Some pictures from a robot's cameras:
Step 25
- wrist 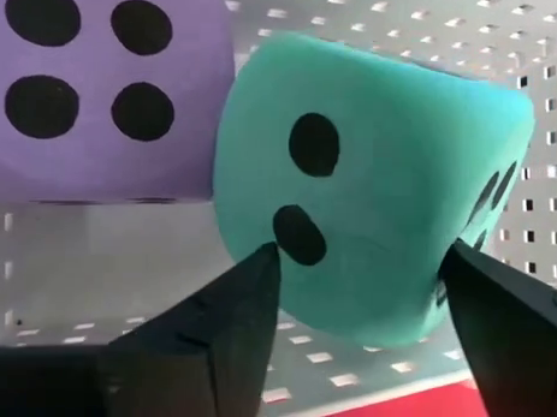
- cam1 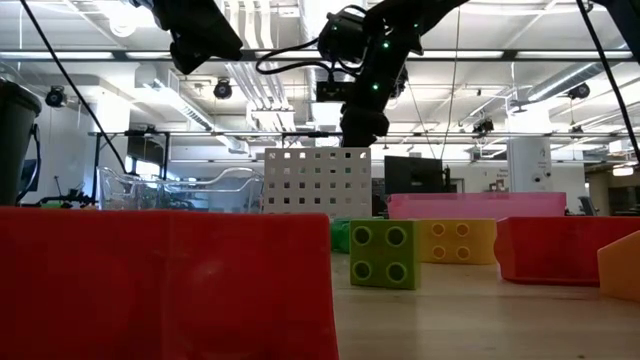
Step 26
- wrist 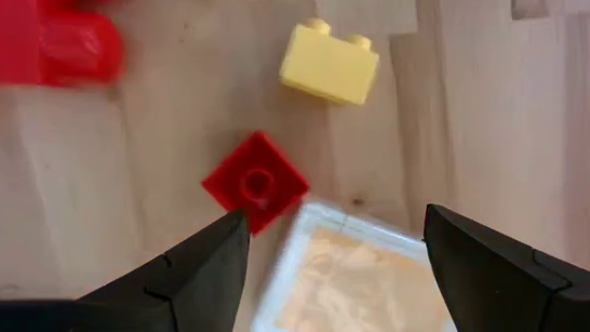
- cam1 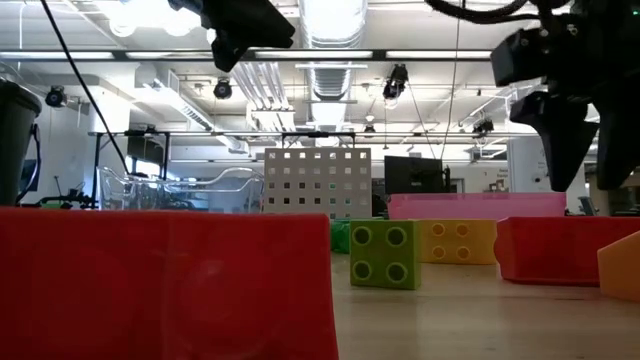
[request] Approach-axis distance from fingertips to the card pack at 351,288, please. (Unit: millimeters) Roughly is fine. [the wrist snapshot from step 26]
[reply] 31
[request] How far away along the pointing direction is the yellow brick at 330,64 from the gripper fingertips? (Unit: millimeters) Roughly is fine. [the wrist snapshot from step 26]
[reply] 36
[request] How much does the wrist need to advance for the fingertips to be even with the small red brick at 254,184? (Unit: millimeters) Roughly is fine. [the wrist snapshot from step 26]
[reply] 36
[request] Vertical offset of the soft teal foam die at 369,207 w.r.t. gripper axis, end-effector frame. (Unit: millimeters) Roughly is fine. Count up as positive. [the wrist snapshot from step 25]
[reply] 21
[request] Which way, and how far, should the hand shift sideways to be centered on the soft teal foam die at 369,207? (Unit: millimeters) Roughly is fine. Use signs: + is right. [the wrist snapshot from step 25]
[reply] -2
